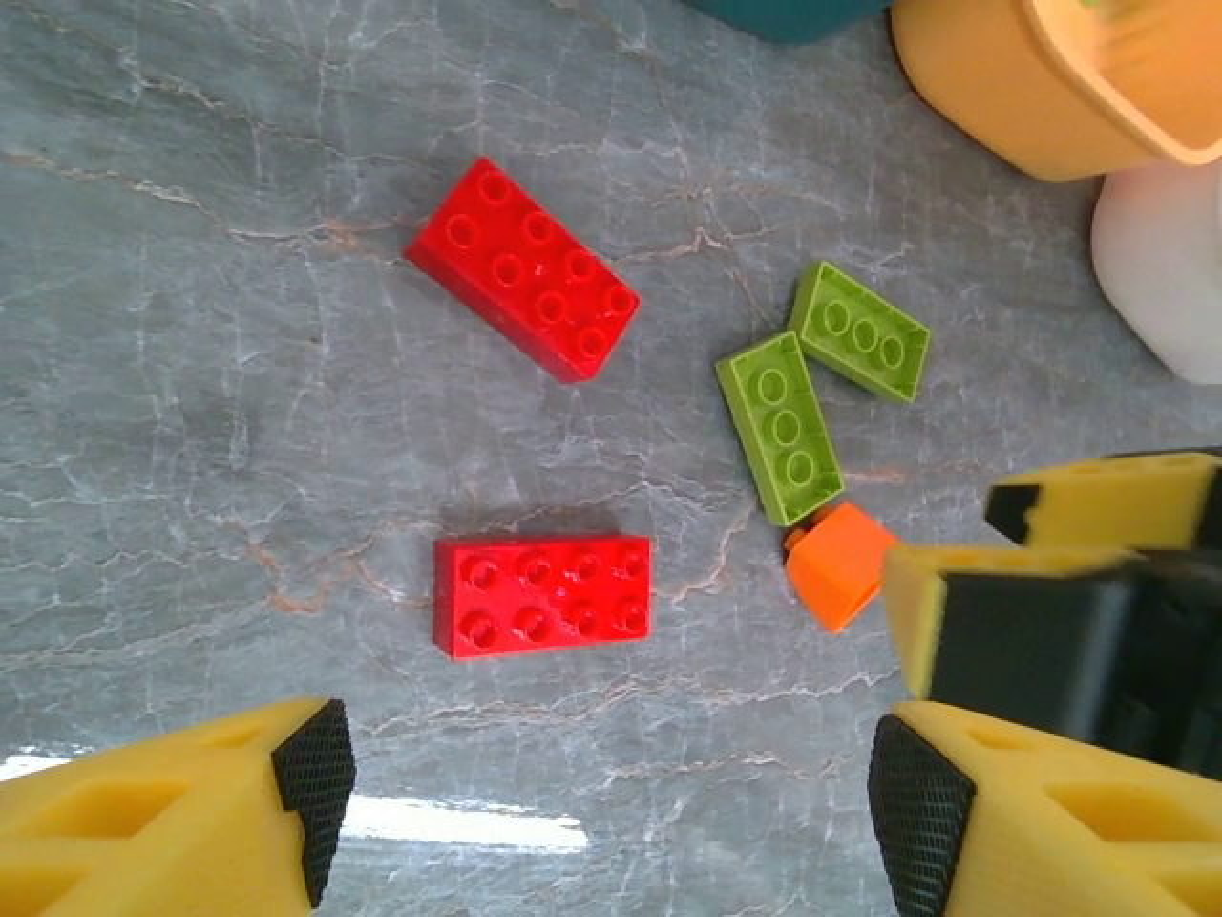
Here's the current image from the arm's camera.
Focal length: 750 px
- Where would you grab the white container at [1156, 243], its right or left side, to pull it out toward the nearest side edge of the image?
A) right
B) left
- A) right
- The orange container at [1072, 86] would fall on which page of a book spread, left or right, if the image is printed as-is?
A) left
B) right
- B) right
